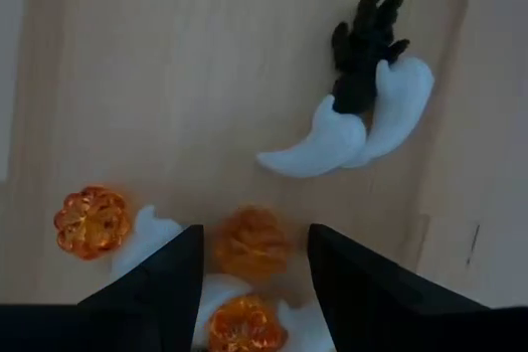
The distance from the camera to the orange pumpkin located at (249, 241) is 0.11 metres.
